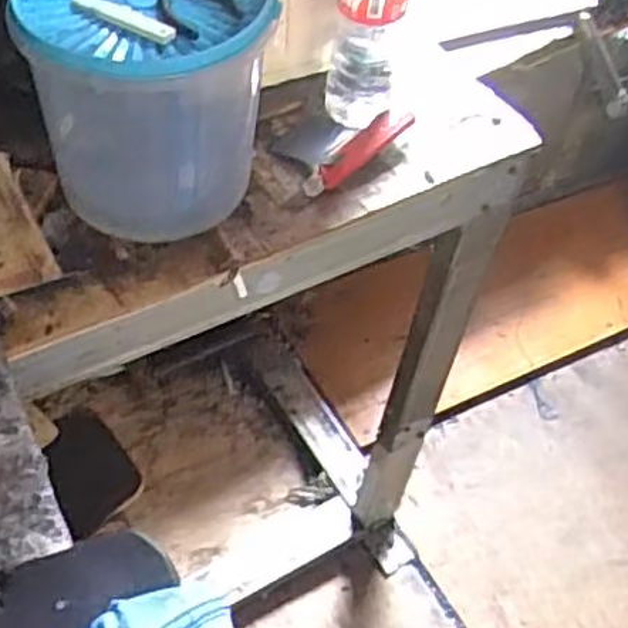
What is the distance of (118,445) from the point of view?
1.448m

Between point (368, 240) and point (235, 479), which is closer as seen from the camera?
point (368, 240)

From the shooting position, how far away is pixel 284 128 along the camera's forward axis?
85.4 cm

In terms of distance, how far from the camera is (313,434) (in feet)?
4.960

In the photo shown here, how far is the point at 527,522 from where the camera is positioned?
1547 millimetres

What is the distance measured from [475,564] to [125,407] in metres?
0.641

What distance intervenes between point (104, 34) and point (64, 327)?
0.736 feet

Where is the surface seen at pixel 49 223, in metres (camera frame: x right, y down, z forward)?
(-0.222, -0.075, 0.718)

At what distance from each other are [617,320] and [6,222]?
4.903 ft

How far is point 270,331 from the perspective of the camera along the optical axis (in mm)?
1590

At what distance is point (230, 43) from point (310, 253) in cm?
22.8

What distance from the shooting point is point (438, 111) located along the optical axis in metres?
0.853

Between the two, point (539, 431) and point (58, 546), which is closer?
point (58, 546)

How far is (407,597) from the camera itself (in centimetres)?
143.2

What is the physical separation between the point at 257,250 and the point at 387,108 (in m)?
0.216

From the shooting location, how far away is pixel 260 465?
4.911 feet

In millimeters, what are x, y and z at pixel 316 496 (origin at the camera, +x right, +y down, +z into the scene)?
(2, 306, 1487)

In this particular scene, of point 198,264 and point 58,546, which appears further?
point 198,264

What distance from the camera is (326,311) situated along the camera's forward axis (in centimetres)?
164.8

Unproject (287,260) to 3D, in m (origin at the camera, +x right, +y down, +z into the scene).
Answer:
(-0.023, -0.047, 0.769)

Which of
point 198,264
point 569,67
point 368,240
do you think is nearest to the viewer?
point 198,264

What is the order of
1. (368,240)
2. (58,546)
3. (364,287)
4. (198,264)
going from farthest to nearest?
(364,287)
(368,240)
(198,264)
(58,546)

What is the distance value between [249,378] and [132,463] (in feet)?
0.819
